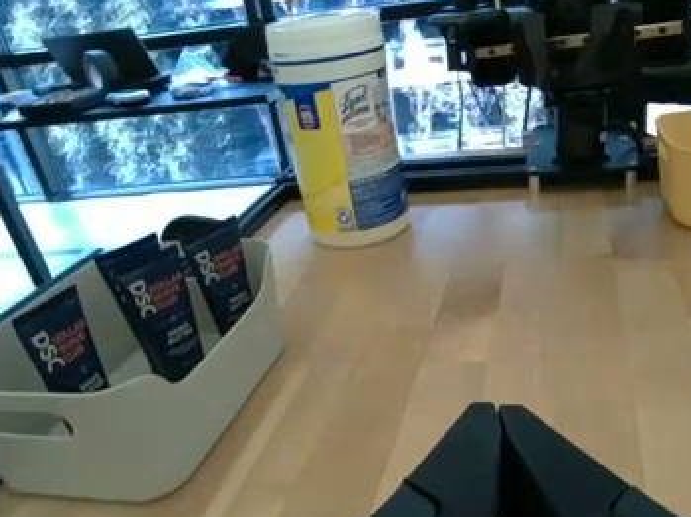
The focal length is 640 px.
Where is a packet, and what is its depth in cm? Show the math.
Pixel: (52, 329)
Edges: (31, 358), (90, 337)
Span in the image = sqrt((90 - 31)**2 + (358 - 337)**2) = 63 px
True span ~ 3.4 cm
Depth = focal length * true span / span in the image = 640 * 3.4 / 63 = 34.5 cm
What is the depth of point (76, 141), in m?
3.664
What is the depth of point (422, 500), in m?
0.070
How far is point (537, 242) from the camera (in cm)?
61.1
